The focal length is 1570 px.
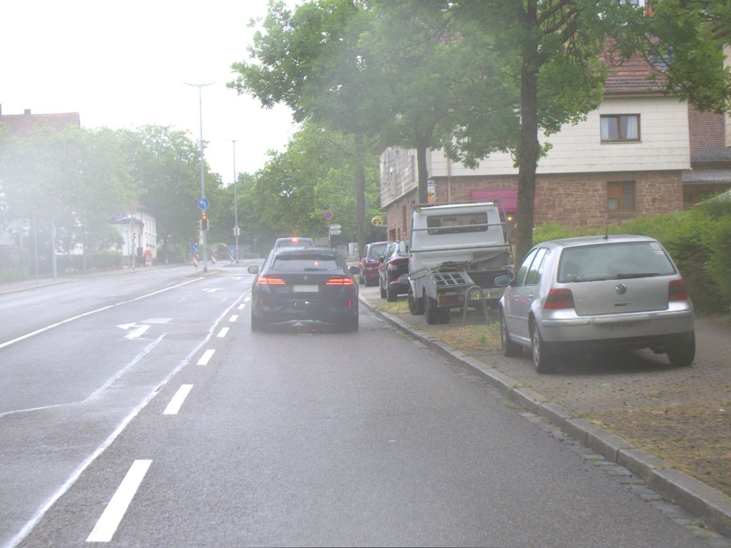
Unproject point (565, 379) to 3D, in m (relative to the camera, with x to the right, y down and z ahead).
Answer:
(2.09, 1.09, 16.34)

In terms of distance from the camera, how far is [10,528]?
8.35m

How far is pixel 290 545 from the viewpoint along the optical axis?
793 centimetres

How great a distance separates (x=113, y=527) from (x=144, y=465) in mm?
2546

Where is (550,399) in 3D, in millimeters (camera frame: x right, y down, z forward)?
(1729, 1170, 14665)

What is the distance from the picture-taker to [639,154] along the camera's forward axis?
59.0m

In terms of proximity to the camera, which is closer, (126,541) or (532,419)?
(126,541)

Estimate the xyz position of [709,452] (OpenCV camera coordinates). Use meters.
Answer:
(2.37, 1.22, 10.79)

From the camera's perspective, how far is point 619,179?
194 feet

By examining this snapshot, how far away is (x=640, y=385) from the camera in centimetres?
1524

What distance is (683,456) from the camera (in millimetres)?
10599

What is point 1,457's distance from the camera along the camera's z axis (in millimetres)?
11184

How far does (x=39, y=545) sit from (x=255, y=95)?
93.2ft

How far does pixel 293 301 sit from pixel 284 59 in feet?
33.4

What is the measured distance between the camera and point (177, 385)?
56.3ft

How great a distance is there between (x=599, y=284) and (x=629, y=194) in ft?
144

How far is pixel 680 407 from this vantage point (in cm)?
1310

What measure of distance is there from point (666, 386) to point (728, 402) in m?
1.95

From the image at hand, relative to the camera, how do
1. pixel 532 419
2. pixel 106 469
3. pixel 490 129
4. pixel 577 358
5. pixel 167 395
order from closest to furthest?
pixel 106 469 < pixel 532 419 < pixel 167 395 < pixel 577 358 < pixel 490 129

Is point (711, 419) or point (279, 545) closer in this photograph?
point (279, 545)

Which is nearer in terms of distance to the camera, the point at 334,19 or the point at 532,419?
the point at 532,419

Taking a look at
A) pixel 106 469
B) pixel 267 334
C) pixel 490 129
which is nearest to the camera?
pixel 106 469

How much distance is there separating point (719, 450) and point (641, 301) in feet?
18.0
